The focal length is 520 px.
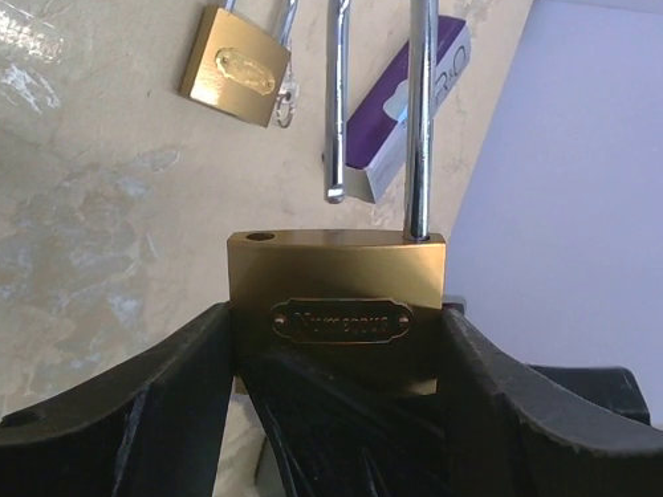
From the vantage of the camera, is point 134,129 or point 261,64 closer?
point 134,129

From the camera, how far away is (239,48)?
284 mm

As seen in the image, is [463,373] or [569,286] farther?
[569,286]

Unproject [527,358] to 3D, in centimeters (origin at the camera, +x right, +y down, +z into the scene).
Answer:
(28.7, 16.1, 74.6)

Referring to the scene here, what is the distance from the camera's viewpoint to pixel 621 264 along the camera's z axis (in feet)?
2.254

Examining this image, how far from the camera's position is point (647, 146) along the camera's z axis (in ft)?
2.213

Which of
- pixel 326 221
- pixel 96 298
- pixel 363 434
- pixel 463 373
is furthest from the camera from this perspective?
pixel 326 221

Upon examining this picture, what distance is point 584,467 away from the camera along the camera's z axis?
49 millimetres

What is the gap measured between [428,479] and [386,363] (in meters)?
0.031

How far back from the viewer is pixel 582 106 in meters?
0.718

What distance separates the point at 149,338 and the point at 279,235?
0.735 ft

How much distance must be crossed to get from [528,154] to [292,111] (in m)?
0.510

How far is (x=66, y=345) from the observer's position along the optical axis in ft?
0.932

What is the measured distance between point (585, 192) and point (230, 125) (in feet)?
1.895

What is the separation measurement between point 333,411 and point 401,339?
0.082 feet

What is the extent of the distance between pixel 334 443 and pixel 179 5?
23.0 cm

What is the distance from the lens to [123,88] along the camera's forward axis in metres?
0.256

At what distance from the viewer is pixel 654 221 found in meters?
0.668

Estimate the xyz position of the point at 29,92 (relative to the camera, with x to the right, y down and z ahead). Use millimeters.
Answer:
(-127, -66, 222)

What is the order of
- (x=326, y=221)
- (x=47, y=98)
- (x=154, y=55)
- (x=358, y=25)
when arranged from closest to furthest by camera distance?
(x=47, y=98) < (x=154, y=55) < (x=358, y=25) < (x=326, y=221)

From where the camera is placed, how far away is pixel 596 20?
0.713 m

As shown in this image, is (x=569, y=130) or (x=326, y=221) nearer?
(x=326, y=221)

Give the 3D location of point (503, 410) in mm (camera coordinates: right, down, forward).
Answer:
(26, 24, 77)
